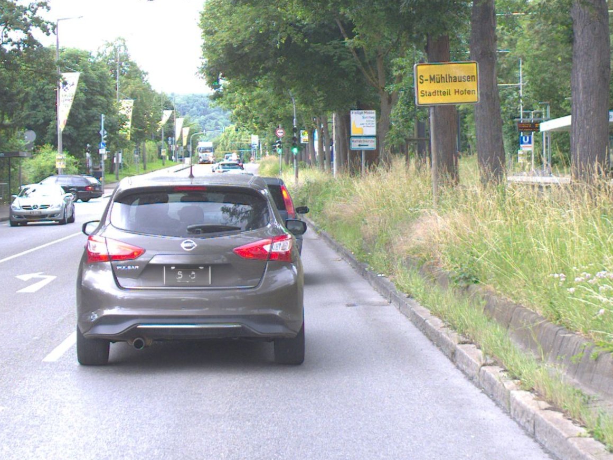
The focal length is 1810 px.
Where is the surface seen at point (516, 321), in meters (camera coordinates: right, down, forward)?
(1.72, 0.75, 14.95)

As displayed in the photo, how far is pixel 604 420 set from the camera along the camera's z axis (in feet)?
31.6

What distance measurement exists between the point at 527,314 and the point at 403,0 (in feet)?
75.4

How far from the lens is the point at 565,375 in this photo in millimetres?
11701

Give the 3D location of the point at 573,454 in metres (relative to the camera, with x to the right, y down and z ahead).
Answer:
(1.40, 1.17, 9.56)

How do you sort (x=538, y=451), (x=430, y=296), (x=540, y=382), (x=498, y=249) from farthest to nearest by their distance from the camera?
(x=430, y=296) → (x=498, y=249) → (x=540, y=382) → (x=538, y=451)

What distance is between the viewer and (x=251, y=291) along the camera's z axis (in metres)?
13.2

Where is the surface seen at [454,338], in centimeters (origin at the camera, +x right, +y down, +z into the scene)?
(126, 91, 1543)

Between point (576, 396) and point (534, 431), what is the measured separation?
503 mm

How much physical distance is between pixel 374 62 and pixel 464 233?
36199 millimetres

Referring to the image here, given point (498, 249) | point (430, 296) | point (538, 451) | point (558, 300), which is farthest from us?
point (430, 296)

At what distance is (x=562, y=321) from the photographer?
43.9 ft

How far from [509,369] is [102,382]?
2.95 metres

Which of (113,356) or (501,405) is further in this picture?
(113,356)

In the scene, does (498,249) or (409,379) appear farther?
(498,249)

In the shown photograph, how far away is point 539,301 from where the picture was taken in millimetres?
14642

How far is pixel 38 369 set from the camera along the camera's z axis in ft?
45.1

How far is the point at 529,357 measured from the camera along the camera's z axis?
12.0 m

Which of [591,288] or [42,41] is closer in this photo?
[591,288]

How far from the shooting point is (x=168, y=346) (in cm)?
1369

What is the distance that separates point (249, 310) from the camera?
13.1 m

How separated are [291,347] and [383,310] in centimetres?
638

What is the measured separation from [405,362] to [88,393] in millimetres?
3125
